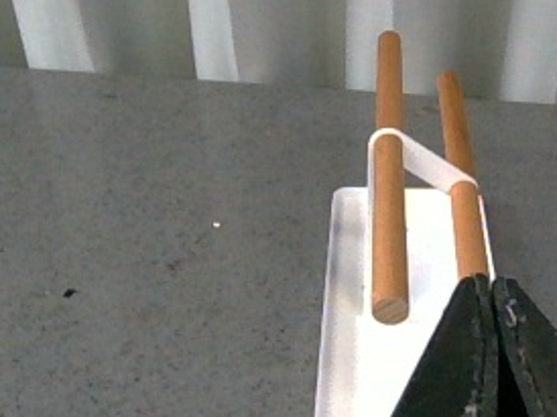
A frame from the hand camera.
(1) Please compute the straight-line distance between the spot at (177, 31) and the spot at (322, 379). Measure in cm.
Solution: 41.7
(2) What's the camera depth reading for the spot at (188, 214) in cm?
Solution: 58.7
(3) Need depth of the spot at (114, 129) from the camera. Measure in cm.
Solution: 68.5
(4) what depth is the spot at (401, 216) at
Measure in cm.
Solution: 35.5
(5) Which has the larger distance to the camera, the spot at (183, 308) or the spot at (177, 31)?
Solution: spot at (177, 31)
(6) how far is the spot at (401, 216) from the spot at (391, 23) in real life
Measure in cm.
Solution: 34.9
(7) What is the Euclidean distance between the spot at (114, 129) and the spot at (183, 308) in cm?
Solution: 22.7
